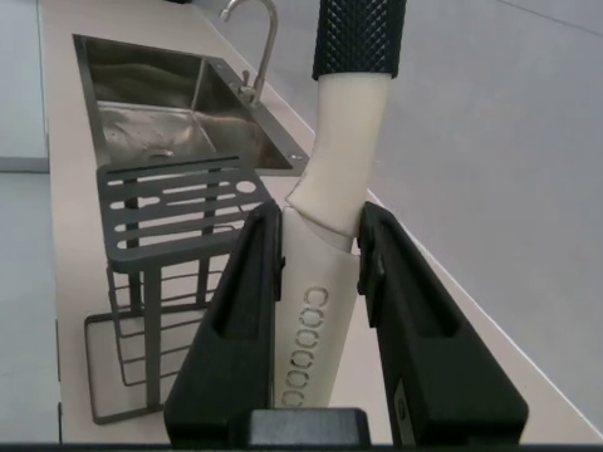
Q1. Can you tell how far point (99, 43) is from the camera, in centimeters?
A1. 94.8 cm

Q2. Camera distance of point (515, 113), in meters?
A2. 0.600 m

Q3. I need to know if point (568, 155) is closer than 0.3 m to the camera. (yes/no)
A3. no

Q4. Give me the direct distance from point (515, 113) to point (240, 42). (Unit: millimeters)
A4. 793 mm

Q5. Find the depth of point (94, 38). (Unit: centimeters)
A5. 95.8 cm

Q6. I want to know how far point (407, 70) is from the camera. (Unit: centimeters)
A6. 76.7 cm

